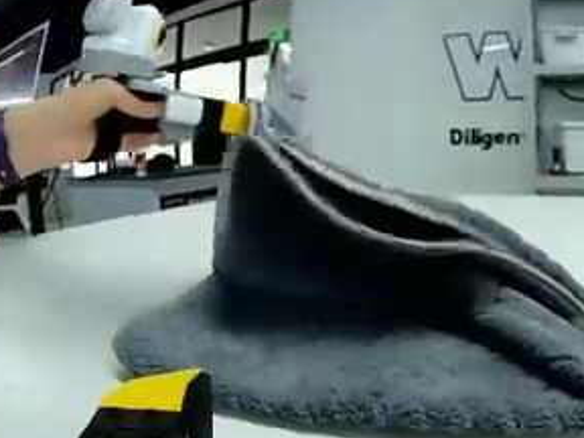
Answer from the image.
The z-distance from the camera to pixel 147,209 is two hundred thirty-five centimetres.
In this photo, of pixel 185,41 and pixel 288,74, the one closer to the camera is pixel 288,74.
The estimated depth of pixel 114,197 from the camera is two hundred fifty centimetres.
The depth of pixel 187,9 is four hundred thirty-six centimetres.
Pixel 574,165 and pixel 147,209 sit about two hundred thirty-three centimetres from each other.
